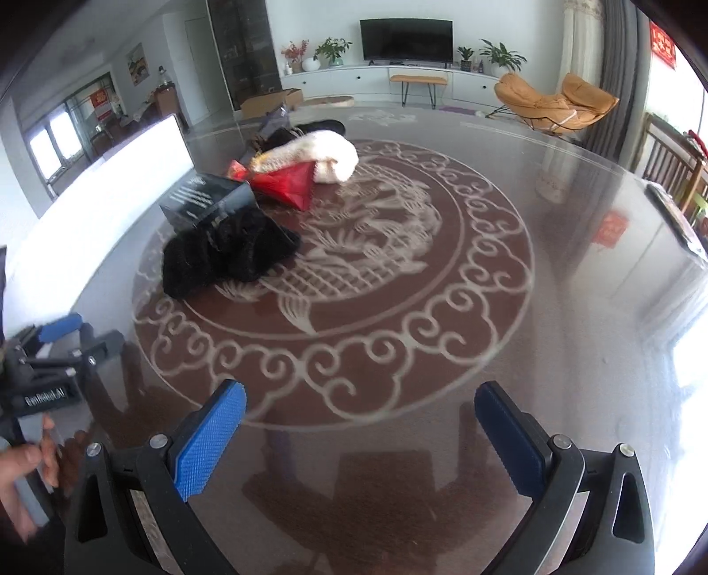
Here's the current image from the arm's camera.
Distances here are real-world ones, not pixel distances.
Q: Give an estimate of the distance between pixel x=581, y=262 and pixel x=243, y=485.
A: Somewhere around 27.0cm.
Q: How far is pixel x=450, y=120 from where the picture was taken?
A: The camera is 35.3cm from pixel x=450, y=120.
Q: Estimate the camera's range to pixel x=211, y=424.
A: Roughly 7.9cm from the viewpoint.
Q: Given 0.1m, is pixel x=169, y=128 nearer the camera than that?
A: No.
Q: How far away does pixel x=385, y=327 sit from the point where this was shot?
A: 14.7cm or so.
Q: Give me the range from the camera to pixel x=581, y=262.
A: 16.2cm.
